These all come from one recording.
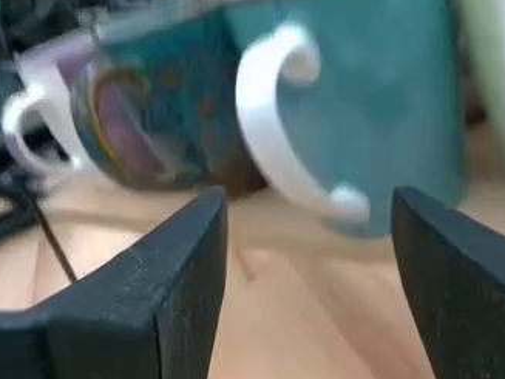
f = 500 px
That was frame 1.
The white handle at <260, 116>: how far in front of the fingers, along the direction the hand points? About 6 centimetres, forward only.
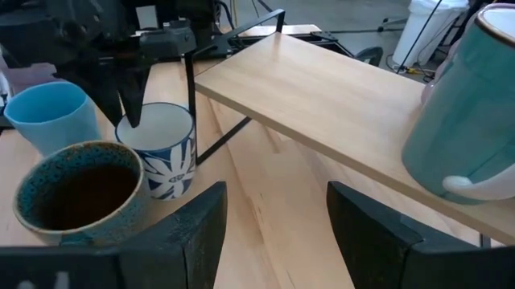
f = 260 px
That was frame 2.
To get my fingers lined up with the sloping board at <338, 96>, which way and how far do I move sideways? About 8 centimetres right.
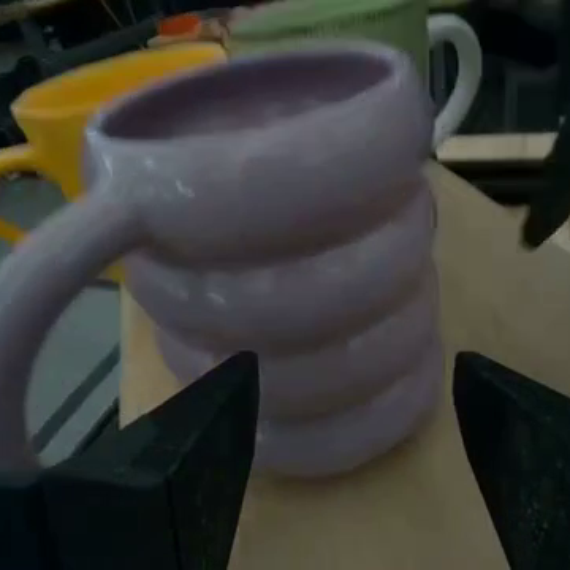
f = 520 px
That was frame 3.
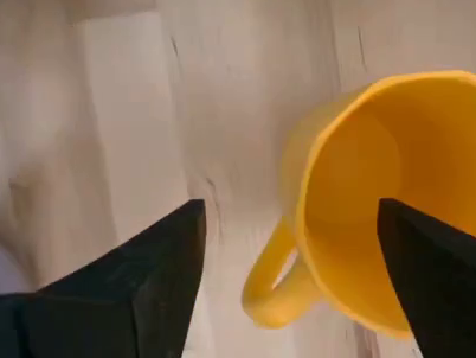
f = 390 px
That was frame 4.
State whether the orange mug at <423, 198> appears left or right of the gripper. Right.
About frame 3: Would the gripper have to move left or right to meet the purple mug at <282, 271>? Pretty sure it's left.
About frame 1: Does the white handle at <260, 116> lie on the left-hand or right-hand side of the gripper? Easy: left.
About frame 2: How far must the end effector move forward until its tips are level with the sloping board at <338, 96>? Estimated 21 centimetres.
